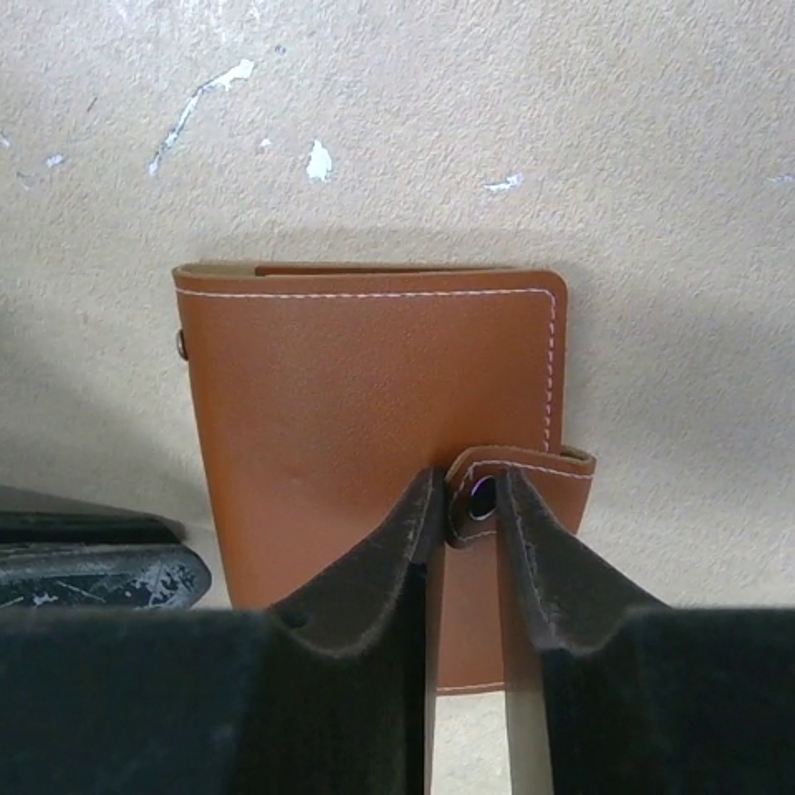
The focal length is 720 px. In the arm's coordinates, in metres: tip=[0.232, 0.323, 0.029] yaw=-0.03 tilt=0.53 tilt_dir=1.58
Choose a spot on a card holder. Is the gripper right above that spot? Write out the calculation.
Card holder: pixel (378, 371)
Where the gripper would land: (470, 467)
Offset right in the image ≈ -0.020 m
Offset up in the image ≈ 0.021 m
Image right, in the arm's axes = (cos(yaw), sin(yaw)) = (cos(-0.03), sin(-0.03)) = (1.000, -0.030)
Image up, in the arm's axes = (-sin(yaw), cos(yaw)) = (0.030, 1.000)
Move = offset right × image right + offset up × image up = -0.020 × (1.000, -0.030) + 0.021 × (0.030, 1.000) = (-0.019, 0.022) m
New position = tip + move = (0.232, 0.323) + (-0.019, 0.022) = (0.213, 0.345) m
Distance to move = √((-0.019)² + 0.022²) = 0.029 m
Lined up (within 0.02 m)? 0.029 ≥ 0.02, so no
